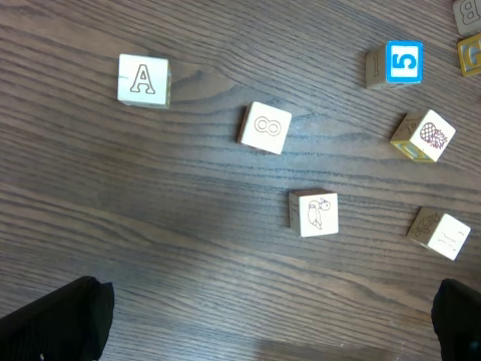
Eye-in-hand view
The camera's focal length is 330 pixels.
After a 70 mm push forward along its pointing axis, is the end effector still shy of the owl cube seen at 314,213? Yes
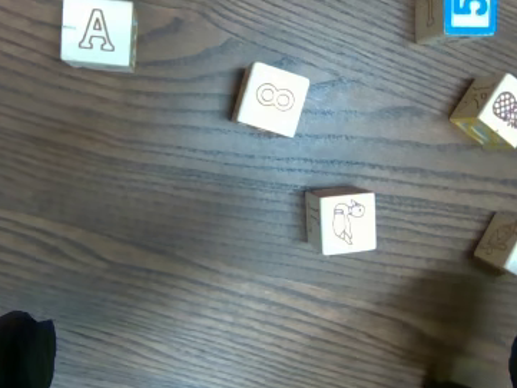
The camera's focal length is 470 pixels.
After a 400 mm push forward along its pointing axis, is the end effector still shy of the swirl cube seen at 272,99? No
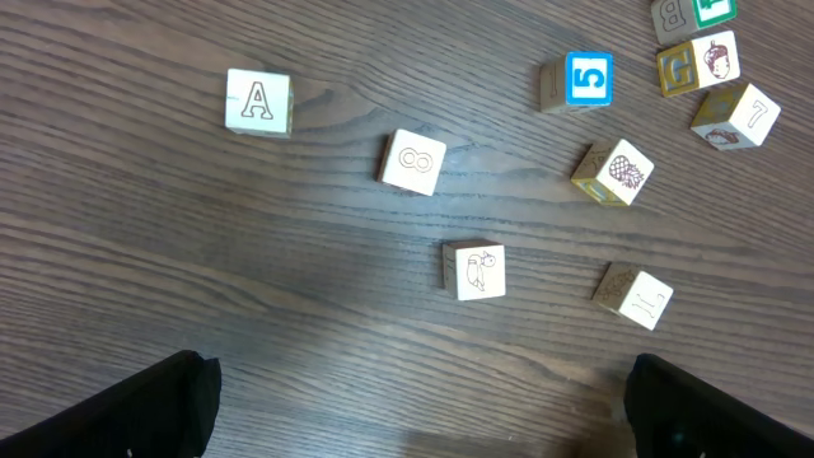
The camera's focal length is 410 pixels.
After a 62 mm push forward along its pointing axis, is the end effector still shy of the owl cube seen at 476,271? Yes
